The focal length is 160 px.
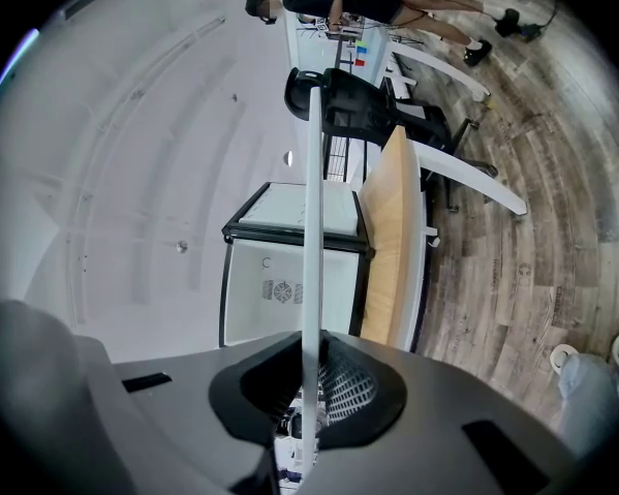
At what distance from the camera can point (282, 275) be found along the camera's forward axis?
672mm

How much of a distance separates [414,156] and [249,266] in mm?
661

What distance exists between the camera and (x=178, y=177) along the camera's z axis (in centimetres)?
216.8

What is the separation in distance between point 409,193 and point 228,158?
427.2 cm

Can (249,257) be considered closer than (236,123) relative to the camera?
Yes

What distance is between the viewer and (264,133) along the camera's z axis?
402.2 centimetres

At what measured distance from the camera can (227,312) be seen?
0.470 metres

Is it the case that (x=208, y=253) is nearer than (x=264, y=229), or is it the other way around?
(x=264, y=229)

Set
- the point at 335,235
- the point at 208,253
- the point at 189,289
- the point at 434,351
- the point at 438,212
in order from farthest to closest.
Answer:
the point at 208,253 → the point at 189,289 → the point at 438,212 → the point at 434,351 → the point at 335,235

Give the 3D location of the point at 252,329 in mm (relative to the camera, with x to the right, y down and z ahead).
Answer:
(-251, 356, 617)

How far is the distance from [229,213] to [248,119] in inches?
104.85

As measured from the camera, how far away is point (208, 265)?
10.120ft

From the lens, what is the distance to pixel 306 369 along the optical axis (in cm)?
8.0

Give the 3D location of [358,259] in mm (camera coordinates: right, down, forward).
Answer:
(150, 38, 468)

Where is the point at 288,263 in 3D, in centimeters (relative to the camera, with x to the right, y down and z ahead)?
(-9.0, 6.8, 67.6)

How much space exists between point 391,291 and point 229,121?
4.731 m

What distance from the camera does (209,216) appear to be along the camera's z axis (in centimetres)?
304.2

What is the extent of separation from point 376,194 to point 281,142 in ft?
16.758

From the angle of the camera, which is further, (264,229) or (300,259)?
(300,259)

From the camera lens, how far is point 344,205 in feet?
1.658

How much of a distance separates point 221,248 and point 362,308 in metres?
3.760

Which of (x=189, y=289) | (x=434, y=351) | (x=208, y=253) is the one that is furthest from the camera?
(x=208, y=253)

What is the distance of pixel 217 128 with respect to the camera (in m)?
2.760
